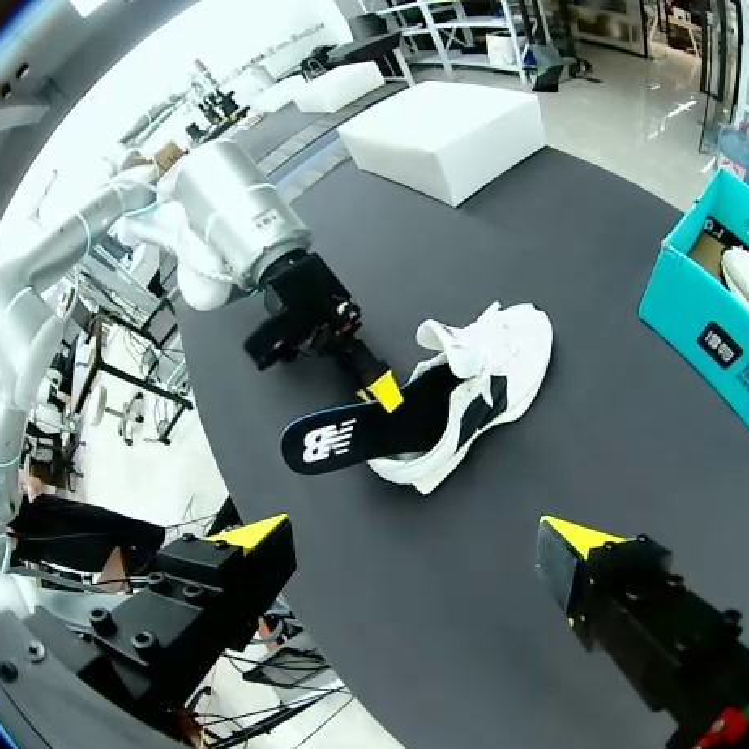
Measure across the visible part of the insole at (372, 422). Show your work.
Actual span ≈ 6.1 cm
Edge pixels: (365, 402), (385, 457)
Apparent span = √((385 − 365)² + (457 − 402)²) = 59 px
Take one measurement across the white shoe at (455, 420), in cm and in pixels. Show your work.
Actual span ≈ 25.3 cm
Edge pixels: (428, 494), (498, 305)
Apparent span = √((498 − 428)² + (494 − 305)²) = 202 px
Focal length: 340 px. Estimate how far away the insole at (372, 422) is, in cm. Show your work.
Distance = focal length × actual span ÷ apparent span = 340 × 6.1 ÷ 59 = 35.2 cm
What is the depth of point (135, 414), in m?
2.046
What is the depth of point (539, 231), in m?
0.511
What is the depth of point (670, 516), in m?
0.320
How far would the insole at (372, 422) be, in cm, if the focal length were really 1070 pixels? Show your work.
Distance = focal length × actual span ÷ apparent span = 1070 × 6.1 ÷ 59 = 110.6 cm
